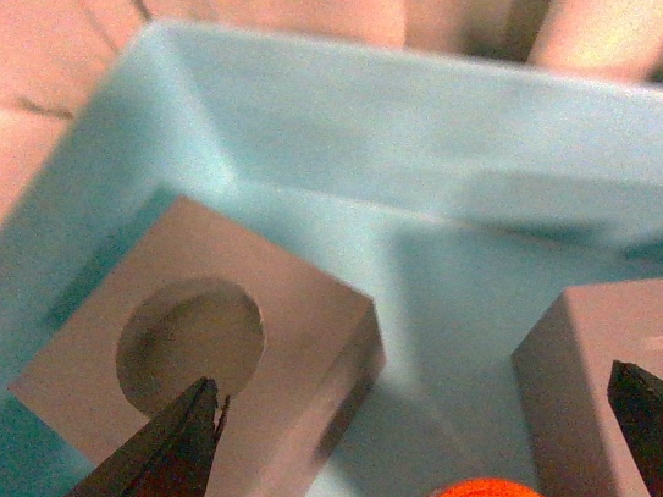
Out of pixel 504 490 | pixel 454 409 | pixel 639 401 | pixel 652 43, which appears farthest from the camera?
pixel 454 409

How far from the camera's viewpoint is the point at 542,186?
22.6cm

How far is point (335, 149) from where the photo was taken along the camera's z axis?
0.821 ft

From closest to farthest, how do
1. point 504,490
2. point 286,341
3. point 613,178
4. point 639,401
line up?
1. point 639,401
2. point 504,490
3. point 286,341
4. point 613,178

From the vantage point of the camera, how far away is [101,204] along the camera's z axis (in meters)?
0.223

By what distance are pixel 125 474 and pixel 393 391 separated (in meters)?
0.181

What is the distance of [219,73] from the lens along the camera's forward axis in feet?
0.747

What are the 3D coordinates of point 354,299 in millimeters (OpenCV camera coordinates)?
(8, 18, 172)

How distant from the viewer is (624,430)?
9.2cm

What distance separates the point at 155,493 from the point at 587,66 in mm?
216

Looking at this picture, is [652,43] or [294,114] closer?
[652,43]

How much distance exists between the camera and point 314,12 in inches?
8.88

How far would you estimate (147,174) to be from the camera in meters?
0.243

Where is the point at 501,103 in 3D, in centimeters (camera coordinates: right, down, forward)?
(6.8, -5.8, 19.4)

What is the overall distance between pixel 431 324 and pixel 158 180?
0.157m

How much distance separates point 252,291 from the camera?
176 mm

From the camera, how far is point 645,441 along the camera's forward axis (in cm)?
8.5

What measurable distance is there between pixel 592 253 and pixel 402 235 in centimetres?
10.4

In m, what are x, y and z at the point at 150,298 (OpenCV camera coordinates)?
(-0.066, 0.019, 0.181)

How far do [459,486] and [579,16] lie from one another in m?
0.176

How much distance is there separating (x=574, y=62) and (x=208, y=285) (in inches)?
6.85

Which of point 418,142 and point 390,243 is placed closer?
point 418,142

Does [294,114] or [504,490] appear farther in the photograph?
[294,114]
